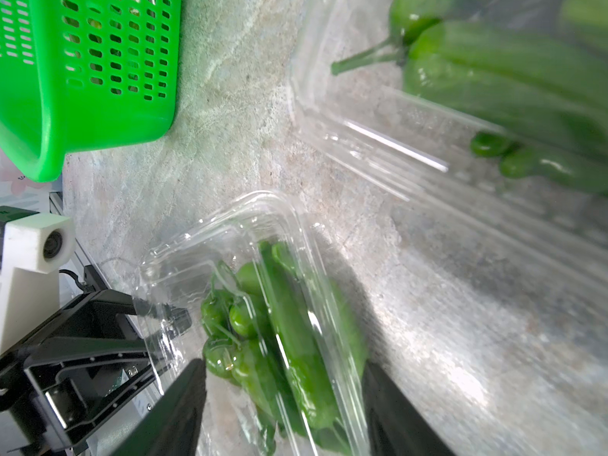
I need to know whether the bright green basket at (74, 59) is less than 80mm from the hand's fingertips.
No
